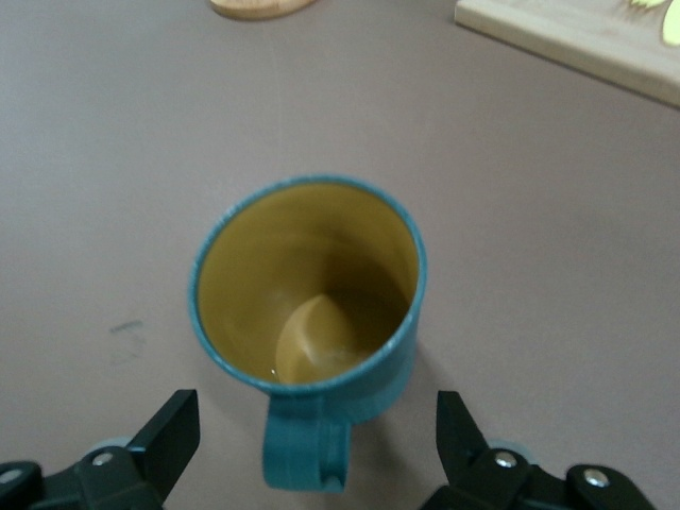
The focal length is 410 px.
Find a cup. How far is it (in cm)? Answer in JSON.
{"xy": [310, 271], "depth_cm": 20.5}
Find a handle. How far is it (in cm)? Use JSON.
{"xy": [305, 456], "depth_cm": 13.0}
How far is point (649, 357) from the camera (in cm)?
20.2
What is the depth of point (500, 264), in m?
0.239
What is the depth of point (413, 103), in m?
0.318
